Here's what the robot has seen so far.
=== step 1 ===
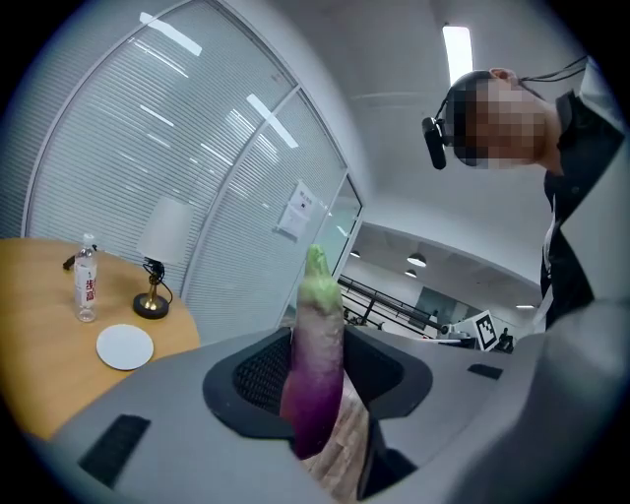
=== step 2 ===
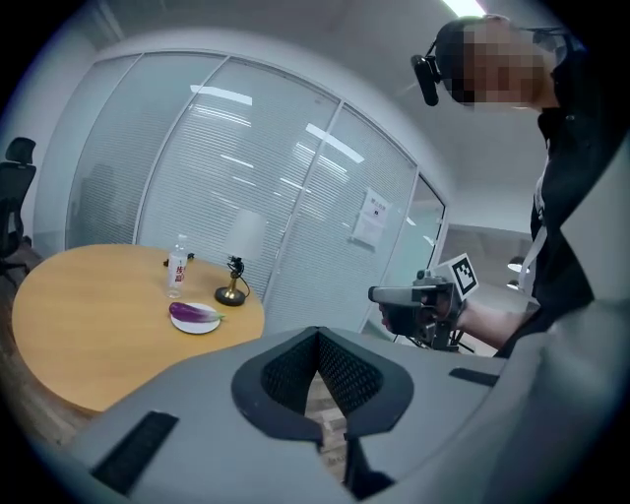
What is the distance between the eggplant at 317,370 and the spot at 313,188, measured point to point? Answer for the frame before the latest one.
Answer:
approx 1.52 m
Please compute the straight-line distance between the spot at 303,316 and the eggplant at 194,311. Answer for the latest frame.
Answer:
Around 1.00 m, point to point.
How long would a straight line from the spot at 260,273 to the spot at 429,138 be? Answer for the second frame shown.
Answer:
2.55 m or so.
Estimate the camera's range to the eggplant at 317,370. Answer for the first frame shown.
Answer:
0.08 m.
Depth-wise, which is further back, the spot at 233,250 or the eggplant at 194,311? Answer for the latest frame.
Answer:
The spot at 233,250.
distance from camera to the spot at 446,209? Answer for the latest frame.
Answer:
Somewhere near 1.75 m.
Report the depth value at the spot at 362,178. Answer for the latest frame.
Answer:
1.19 m, roughly.
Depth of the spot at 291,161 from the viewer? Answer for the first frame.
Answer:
It's about 1.12 m away.
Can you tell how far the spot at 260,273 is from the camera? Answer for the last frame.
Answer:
It's roughly 1.05 m from the lens.
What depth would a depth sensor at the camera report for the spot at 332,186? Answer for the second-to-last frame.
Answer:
1.63 m, roughly.
